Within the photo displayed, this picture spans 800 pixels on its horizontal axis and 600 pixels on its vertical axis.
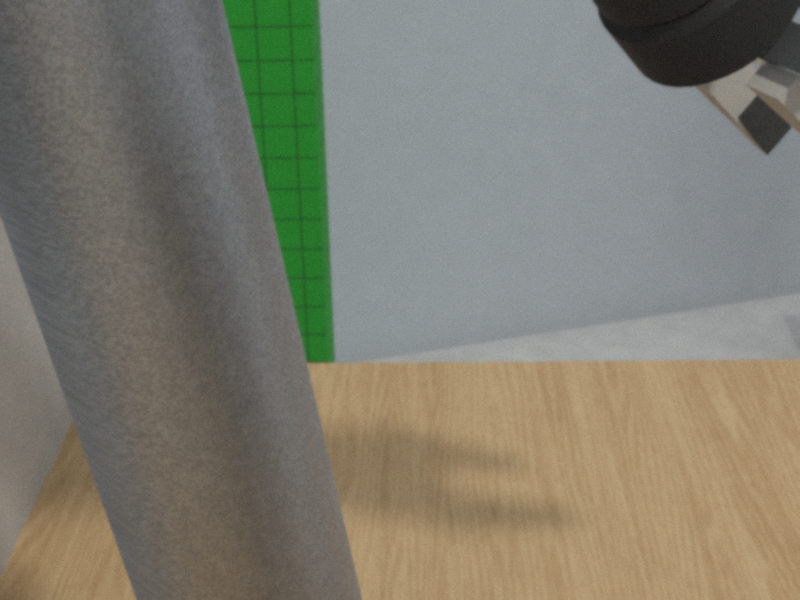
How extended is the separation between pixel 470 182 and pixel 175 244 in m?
2.586

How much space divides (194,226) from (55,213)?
3.9 cm

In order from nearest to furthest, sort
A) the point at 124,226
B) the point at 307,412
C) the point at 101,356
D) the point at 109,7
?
the point at 109,7 → the point at 124,226 → the point at 101,356 → the point at 307,412

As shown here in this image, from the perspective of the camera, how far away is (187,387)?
1.326 feet

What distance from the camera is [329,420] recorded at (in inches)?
43.87

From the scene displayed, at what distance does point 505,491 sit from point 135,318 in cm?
65.9

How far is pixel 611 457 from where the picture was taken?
1055mm

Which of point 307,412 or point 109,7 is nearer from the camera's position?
point 109,7

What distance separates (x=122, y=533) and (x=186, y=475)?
4.6 centimetres

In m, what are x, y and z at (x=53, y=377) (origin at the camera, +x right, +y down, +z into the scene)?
(-0.279, 0.062, 1.064)

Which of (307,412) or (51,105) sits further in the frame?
(307,412)

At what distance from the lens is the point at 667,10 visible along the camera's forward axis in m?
0.498

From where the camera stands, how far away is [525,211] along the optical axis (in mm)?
3018

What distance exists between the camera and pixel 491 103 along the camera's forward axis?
113.47 inches

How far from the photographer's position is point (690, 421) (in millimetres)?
1102

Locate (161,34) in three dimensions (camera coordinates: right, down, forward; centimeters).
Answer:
(-6.4, -7.2, 35.7)

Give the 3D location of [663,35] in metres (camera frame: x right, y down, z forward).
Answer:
(0.102, -0.102, 0.509)

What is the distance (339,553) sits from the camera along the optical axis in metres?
0.478

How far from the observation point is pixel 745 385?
3.792 ft

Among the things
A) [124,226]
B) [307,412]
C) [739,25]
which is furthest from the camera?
[739,25]

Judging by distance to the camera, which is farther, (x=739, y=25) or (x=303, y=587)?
(x=739, y=25)

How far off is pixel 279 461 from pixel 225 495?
21 millimetres
